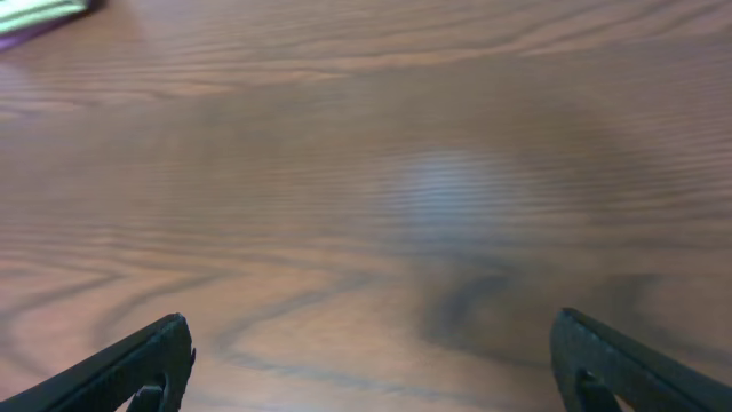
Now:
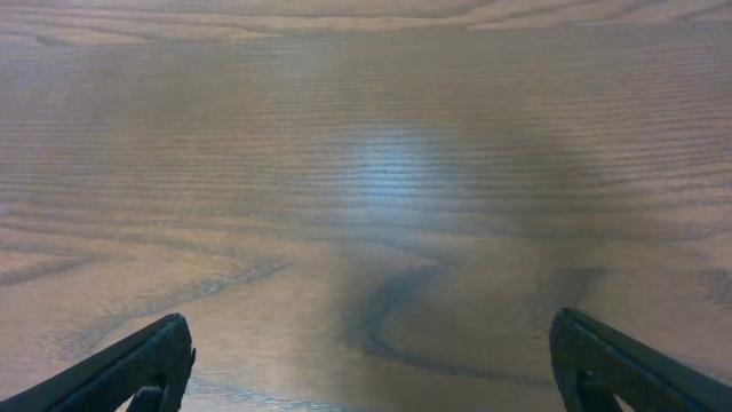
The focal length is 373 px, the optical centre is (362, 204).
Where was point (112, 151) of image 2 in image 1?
[222, 186]
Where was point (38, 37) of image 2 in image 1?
[153, 93]
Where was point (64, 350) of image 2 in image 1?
[206, 347]
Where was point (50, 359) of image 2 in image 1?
[198, 353]
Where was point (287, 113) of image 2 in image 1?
[361, 146]
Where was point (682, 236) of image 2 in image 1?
out of view
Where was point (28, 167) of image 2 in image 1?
[160, 202]
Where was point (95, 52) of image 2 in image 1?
[198, 101]
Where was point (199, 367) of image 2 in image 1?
[310, 361]
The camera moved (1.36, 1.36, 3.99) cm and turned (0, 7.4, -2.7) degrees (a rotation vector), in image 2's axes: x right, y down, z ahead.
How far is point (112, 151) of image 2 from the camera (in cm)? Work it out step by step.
In image 1: (222, 186)
Lens distortion: small
Corrected for the turn = (222, 186) rotated by (0, -7.4, 2.7) degrees = (165, 177)
Disparity in x = 165 − 112 = 53 px
Pixels from centre = 165 − 362 = -197 px
Depth = (focal length × move right − pixels from centre × move ahead) ÷ disparity = (373 × 1.36 − (-197) × 3.99) ÷ 53 = (507.28 − (-786.03)) ÷ 53 = 1293.31 ÷ 53 = 24.4 cm
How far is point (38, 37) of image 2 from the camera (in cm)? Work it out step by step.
In image 1: (153, 93)
Lens distortion: small
Corrected for the turn = (153, 93) rotated by (0, -7.4, 2.7) degrees = (91, 72)
Disparity in x = 91 − 38 = 53 px
Pixels from centre = 91 − 362 = -271 px
Depth = (focal length × move right − pixels from centre × move ahead) ÷ disparity = (373 × 1.36 − (-271) × 3.99) ÷ 53 = (507.28 − (-1081.29)) ÷ 53 = 1588.57 ÷ 53 = 30.0 cm
